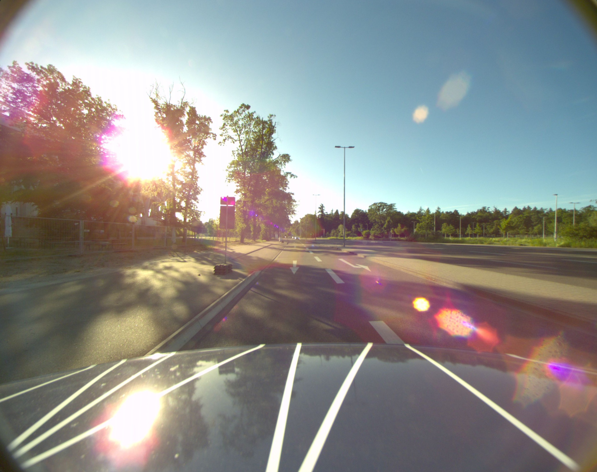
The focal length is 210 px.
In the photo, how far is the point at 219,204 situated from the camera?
8102mm

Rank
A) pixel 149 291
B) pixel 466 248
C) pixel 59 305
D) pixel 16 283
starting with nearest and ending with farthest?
pixel 59 305, pixel 149 291, pixel 16 283, pixel 466 248

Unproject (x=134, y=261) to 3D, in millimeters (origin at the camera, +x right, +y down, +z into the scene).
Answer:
(-8646, 1232, 10953)

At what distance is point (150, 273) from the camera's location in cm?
835

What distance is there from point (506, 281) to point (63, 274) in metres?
14.9

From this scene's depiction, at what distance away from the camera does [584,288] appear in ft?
19.1

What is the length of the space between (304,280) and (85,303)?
5.94 meters

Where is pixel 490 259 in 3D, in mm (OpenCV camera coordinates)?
(11477, 1258, 12596)

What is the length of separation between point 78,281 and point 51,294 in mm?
1792

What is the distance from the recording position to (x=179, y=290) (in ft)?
19.8

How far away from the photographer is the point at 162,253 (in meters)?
15.1

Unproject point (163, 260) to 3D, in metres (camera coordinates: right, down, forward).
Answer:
(-7.88, 1.25, 12.10)

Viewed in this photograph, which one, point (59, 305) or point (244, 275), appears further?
point (244, 275)

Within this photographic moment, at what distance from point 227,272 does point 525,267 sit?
13052 millimetres

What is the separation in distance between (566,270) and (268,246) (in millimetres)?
25898

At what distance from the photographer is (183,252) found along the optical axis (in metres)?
16.8

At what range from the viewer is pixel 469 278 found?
6.66m

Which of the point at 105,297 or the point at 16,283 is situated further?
the point at 16,283

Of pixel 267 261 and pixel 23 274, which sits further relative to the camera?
pixel 267 261

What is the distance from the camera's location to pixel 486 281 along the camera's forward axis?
637 cm

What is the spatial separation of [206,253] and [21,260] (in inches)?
352

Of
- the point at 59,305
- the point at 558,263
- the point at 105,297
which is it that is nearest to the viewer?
the point at 59,305

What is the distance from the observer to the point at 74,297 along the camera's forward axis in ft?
16.8
